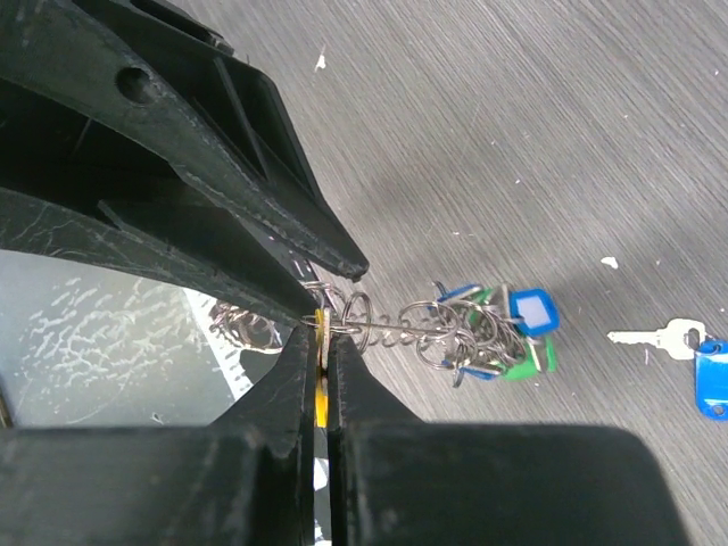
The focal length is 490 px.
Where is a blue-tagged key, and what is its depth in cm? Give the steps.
Position in the image: (718, 355)
Opposite edges: (718, 339), (718, 420)
Apparent size = 420 − 339 = 81 px
Real size ≈ 5.0 cm
Distance from the camera = focal length × real size ÷ apparent size = 490 × 5.0 ÷ 81 = 30.2 cm
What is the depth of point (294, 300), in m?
0.16
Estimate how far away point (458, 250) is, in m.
0.37
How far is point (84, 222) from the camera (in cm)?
12.9
